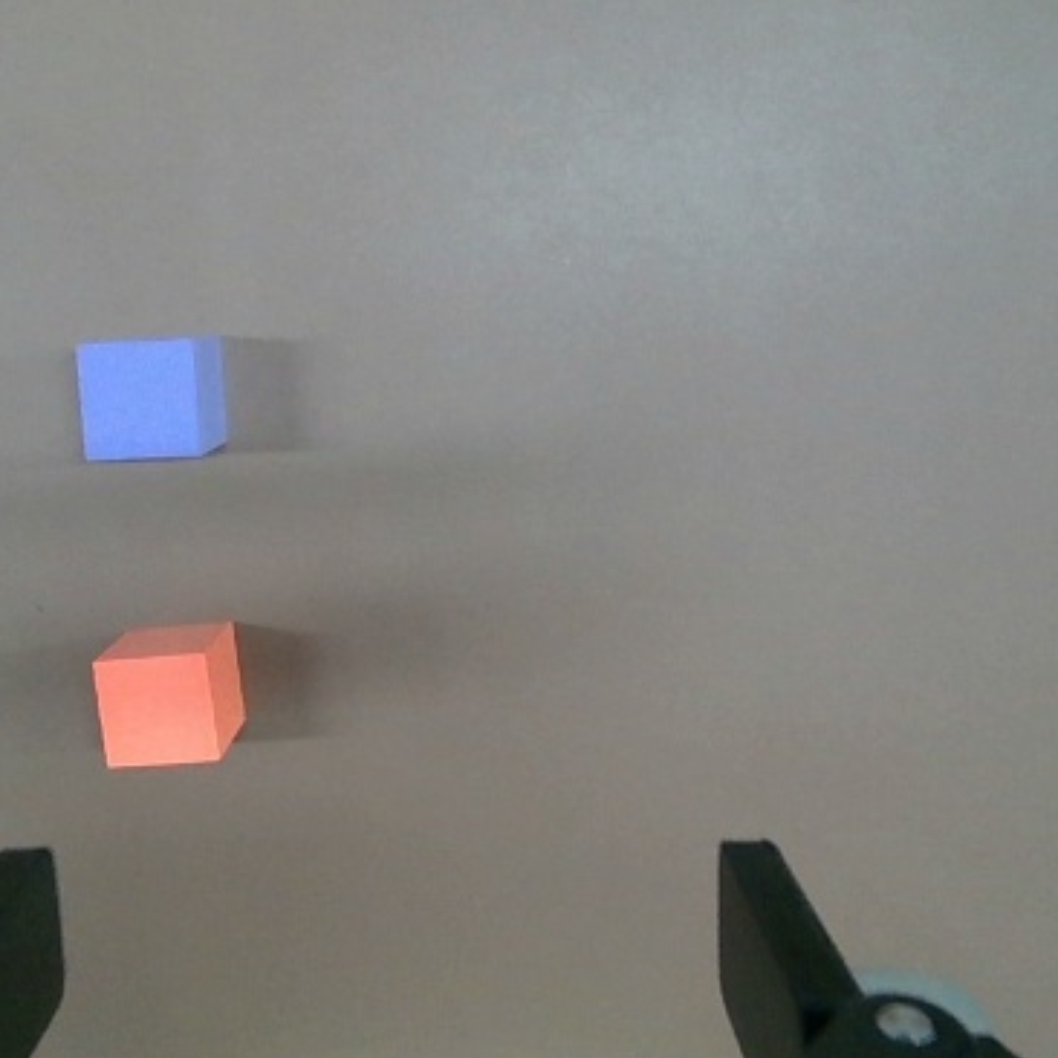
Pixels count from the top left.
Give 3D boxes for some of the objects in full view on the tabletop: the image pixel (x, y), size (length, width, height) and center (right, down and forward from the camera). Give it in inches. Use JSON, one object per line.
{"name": "blue cube", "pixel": [160, 397], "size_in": [2.7, 2.4, 2.6], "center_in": [-7.6, -2.8, 22.8]}
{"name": "orange cube", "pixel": [163, 695], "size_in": [2.8, 2.6, 2.4], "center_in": [-7.6, 3.4, 24.3]}

